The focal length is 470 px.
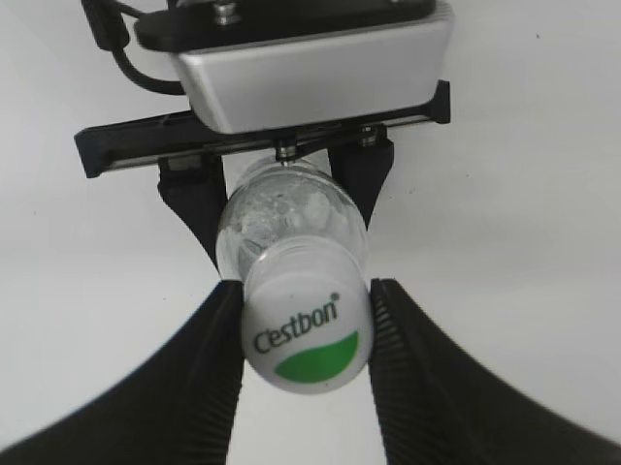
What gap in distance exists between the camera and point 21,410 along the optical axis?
0.953ft

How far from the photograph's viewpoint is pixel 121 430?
0.204 ft

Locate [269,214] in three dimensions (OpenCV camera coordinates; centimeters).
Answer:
(-1.5, 0.0, 16.2)

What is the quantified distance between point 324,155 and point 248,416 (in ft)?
0.55

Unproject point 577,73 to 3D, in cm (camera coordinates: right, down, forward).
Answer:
(15.4, -8.3, 27.9)

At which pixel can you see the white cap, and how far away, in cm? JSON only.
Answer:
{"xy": [308, 330], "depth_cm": 9.8}

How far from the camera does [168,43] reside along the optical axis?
0.11 metres

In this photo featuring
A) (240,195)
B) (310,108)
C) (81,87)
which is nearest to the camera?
(310,108)

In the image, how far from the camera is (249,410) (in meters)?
0.30

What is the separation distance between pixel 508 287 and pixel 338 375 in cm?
22.8

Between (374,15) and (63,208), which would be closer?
(374,15)

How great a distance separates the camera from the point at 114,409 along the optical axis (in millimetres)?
68

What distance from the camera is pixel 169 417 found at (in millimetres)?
65

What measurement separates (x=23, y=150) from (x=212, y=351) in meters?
0.25

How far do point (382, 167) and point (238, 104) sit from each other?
0.10 meters

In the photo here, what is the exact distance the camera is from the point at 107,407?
0.07 metres

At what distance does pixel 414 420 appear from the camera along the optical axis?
7.9 centimetres

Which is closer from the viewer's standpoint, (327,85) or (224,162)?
(327,85)
